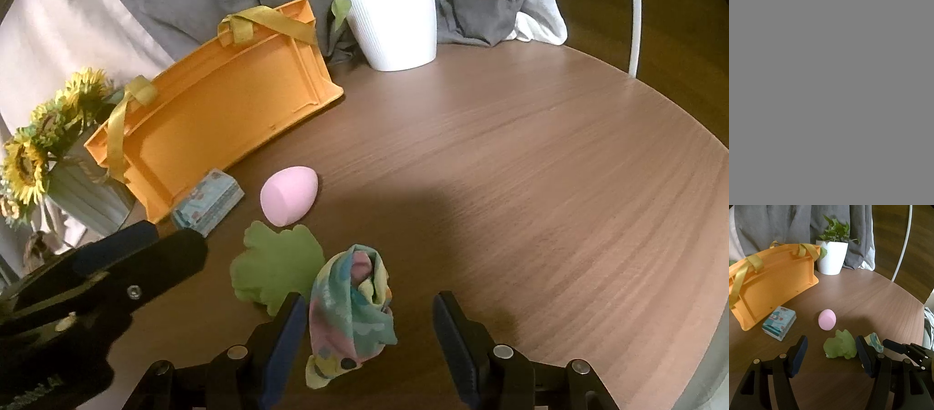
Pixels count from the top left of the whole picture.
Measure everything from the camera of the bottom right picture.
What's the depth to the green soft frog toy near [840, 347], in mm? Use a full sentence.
The range from the camera to the green soft frog toy near [840, 347] is 145mm.
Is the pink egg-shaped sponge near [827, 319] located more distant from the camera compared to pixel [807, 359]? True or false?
True
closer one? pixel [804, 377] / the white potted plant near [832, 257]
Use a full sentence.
Between pixel [804, 377] and the white potted plant near [832, 257], the lens is nearest to pixel [804, 377].
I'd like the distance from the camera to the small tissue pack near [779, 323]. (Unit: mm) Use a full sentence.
Relative to the camera, the small tissue pack near [779, 323] sits at a depth of 173mm.
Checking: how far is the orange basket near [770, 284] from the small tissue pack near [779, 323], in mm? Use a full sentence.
Measured in 3D, the distance from the orange basket near [770, 284] to the small tissue pack near [779, 323] is 94mm.
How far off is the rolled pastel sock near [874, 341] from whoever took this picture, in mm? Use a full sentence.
From the viewpoint of this photo, the rolled pastel sock near [874, 341] is 151mm away.
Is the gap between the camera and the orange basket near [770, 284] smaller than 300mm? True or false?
True
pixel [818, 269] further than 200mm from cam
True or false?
True
